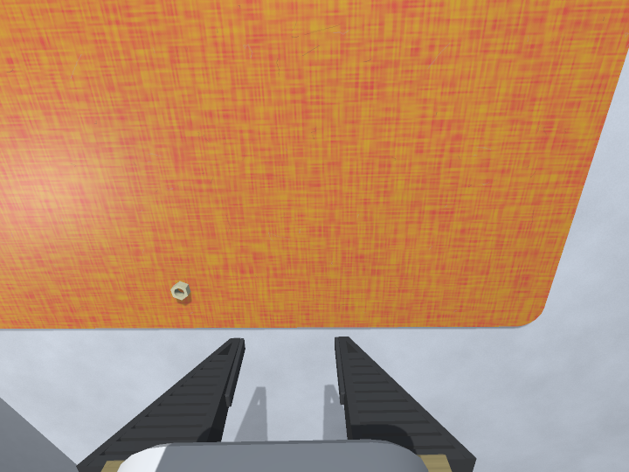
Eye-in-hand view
the nut at (179, 294) to the surface at (170, 83) straight line:
0.12 meters
farther from camera (the surface at (369, 229) vs the surface at (170, 83)):
the surface at (369, 229)
3D dist the surface at (122, 174) to the surface at (18, 135):
0.05 meters
the surface at (369, 229) / the surface at (294, 156) distance:
0.06 meters
the surface at (596, 6) or the nut at (179, 294) farther away:
the nut at (179, 294)
closest between the surface at (294, 156) and the surface at (313, 400):
the surface at (294, 156)
